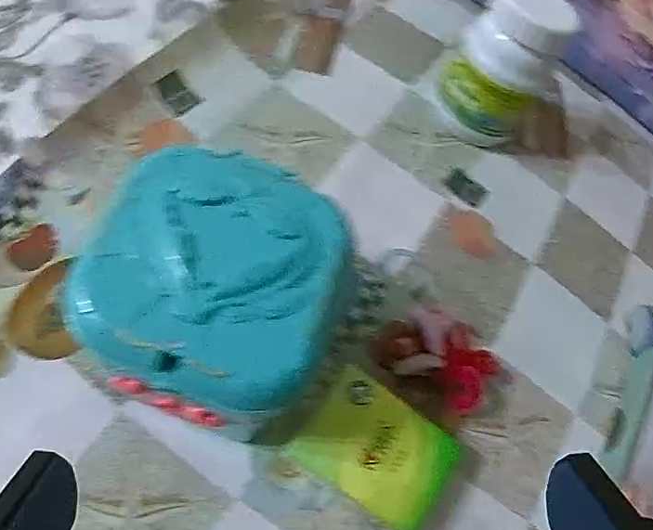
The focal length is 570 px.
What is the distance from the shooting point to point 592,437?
278 mm

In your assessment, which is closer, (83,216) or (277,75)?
(83,216)

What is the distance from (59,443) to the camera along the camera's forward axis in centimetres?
21.4

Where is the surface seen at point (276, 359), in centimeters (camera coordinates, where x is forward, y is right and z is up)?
(16.5, -1.5, -2.8)

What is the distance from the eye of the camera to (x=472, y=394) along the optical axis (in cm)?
25.1

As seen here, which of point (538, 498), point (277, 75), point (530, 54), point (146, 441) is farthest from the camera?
point (277, 75)

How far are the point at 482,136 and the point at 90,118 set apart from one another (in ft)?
0.761

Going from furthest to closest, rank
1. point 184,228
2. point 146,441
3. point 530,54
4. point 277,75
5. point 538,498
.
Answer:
point 277,75 > point 530,54 > point 538,498 > point 146,441 > point 184,228

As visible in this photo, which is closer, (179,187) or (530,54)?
(179,187)

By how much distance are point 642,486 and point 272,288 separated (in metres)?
0.245

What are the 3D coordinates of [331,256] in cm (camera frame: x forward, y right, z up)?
(18.5, 0.2, 0.3)

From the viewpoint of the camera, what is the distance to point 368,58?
0.372 m

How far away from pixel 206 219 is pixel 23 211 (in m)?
0.130

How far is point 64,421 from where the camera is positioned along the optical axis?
219mm

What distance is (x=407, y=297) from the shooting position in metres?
0.290

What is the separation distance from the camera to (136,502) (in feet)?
0.695

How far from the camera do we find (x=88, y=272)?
0.162 meters

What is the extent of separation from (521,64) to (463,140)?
0.238ft

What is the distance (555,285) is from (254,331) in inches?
8.65

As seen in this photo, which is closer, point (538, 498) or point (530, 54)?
point (538, 498)

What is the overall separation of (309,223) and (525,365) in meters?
0.165

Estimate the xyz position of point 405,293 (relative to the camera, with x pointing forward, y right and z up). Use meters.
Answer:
(0.291, 0.041, -0.015)

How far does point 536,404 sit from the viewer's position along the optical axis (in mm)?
280
